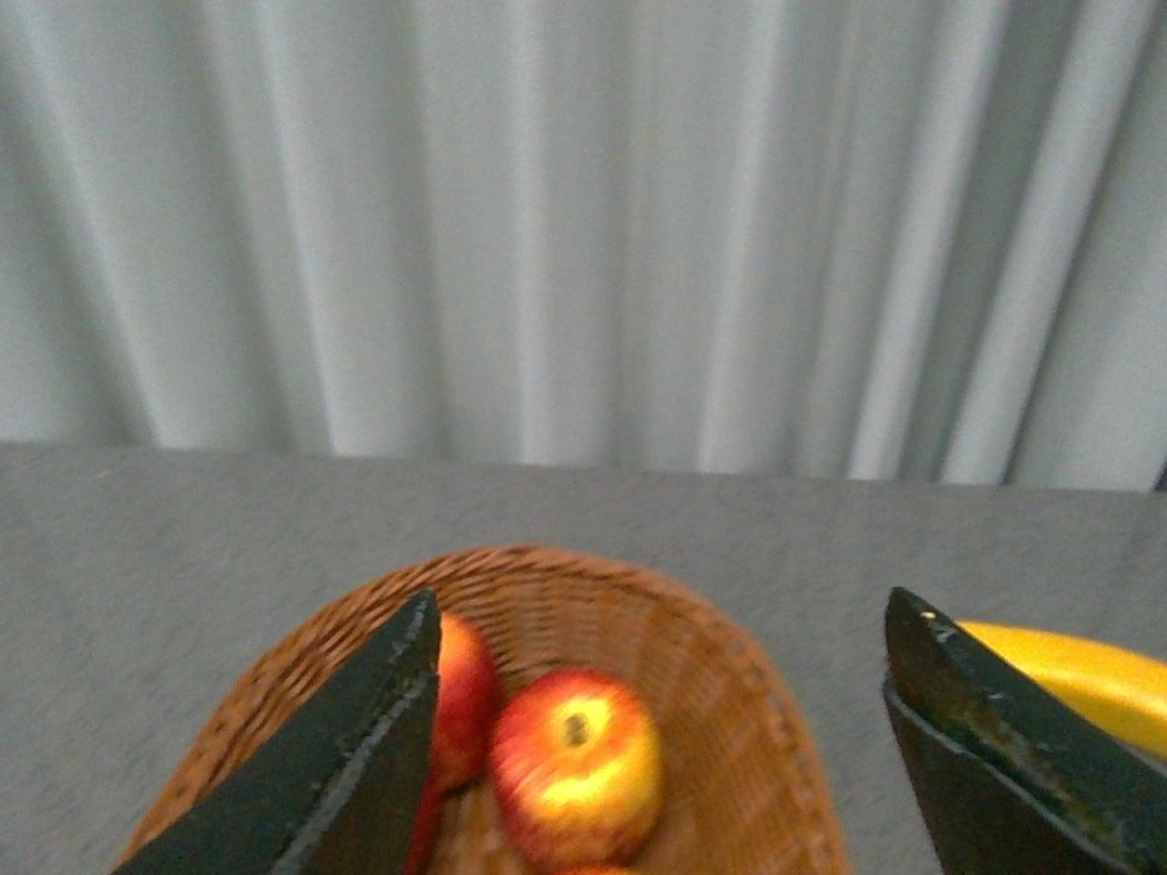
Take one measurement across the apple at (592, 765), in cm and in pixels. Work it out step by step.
Real size ≈ 6.4 cm
Opposite edges: (492, 778), (660, 757)
Size in pixels = √((660 − 492)² + (778 − 757)²) = 169 px
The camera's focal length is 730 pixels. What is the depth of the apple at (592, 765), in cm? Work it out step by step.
Distance from the camera = focal length × real size ÷ size in pixels = 730 × 6.4 ÷ 169 = 27.6 cm
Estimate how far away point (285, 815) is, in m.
0.061
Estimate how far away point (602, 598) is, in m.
0.363
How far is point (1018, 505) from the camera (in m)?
0.547
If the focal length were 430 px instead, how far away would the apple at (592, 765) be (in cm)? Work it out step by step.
Distance from the camera = focal length × real size ÷ size in pixels = 430 × 6.4 ÷ 169 = 16.3 cm
